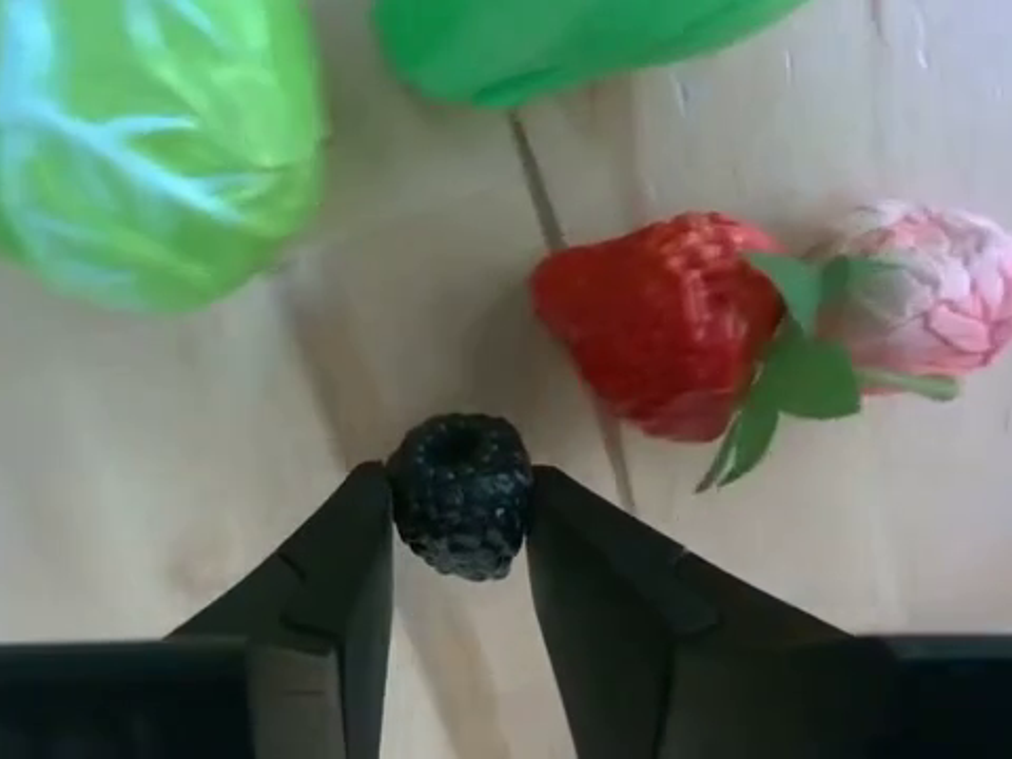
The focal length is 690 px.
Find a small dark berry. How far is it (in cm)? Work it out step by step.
Pixel: (458, 466)
Edge pixels: (459, 416), (459, 576)
Apparent size = 576 − 416 = 160 px
Physical size ≈ 2.3 cm
Depth = focal length × physical size ÷ apparent size = 690 × 2.3 ÷ 160 = 9.9 cm
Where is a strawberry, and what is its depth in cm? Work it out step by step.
Pixel: (658, 306)
Edge pixels: (605, 402), (699, 213)
Apparent size = √((699 − 605)² + (402 − 213)²) = 211 px
Physical size ≈ 2.9 cm
Depth = focal length × physical size ÷ apparent size = 690 × 2.9 ÷ 211 = 9.5 cm
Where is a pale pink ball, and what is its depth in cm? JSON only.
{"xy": [941, 313], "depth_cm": 8.8}
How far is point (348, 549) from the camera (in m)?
0.075
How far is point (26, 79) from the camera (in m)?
0.064
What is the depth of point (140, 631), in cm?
13.0
